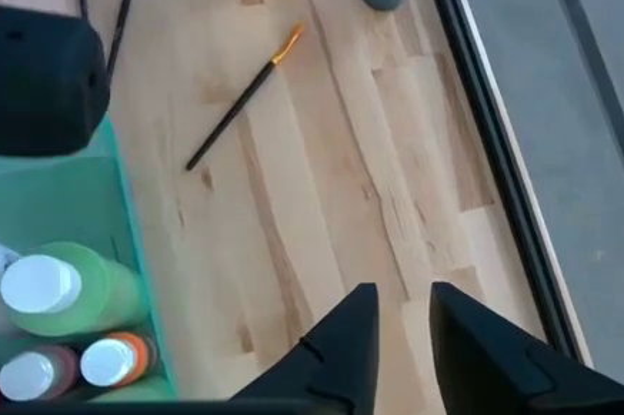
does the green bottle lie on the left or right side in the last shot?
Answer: Left
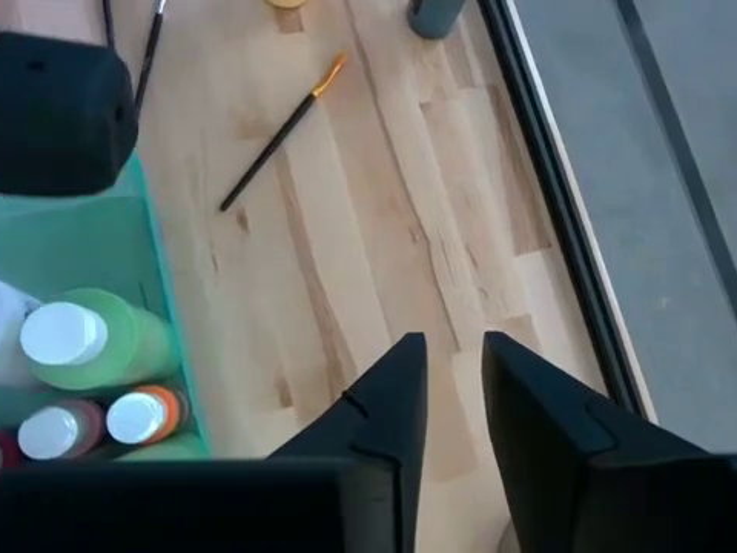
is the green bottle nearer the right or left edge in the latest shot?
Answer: Left
